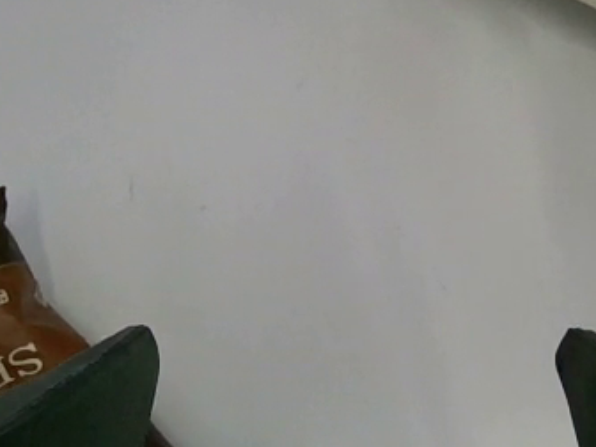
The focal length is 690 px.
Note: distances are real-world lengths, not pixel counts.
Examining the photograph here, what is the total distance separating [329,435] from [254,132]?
21.7cm

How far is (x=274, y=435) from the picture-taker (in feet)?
1.34

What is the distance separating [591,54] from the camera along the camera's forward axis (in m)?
0.60

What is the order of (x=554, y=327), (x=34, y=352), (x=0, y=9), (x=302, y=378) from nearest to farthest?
(x=34, y=352) → (x=302, y=378) → (x=554, y=327) → (x=0, y=9)

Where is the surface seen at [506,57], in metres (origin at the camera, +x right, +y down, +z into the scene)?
(0.177, -0.141, 0.576)

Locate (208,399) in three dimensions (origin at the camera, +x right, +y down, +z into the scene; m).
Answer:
(-0.053, 0.105, 0.413)

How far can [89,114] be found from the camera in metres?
0.49

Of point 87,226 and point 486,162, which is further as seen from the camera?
point 486,162

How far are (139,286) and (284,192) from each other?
0.383 ft

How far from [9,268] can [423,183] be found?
0.28 metres

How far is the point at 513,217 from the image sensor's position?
507mm

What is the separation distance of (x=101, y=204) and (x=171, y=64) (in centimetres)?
12.2

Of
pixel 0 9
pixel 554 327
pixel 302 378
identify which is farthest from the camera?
pixel 0 9

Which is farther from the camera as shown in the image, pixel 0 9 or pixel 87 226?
pixel 0 9

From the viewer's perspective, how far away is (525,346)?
18.21 inches

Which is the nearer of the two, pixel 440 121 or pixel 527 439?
pixel 527 439

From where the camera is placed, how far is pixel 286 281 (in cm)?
45.5

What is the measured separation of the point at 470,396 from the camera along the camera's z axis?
0.44 metres

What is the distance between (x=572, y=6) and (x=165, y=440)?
0.51 m

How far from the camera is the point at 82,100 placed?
1.606 ft

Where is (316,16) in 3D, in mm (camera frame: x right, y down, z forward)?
(16, -164, 559)

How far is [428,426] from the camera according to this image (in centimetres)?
42.7

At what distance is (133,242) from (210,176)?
0.225ft
